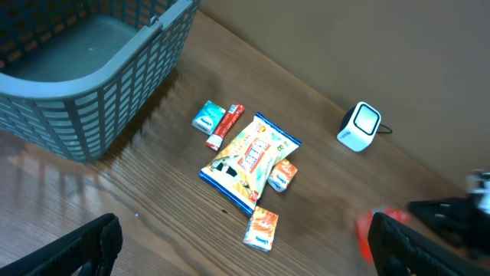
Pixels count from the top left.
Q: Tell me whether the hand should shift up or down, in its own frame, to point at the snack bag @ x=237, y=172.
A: down
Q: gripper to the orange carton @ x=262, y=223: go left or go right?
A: right
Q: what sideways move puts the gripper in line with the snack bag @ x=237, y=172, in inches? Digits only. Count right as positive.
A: -0.6
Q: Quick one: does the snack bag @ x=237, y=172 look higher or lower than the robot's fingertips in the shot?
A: higher
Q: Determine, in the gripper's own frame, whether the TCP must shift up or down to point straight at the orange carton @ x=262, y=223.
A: down
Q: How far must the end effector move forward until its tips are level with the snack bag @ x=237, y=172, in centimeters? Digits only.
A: 38.0
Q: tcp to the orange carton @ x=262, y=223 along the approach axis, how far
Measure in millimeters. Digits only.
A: 303
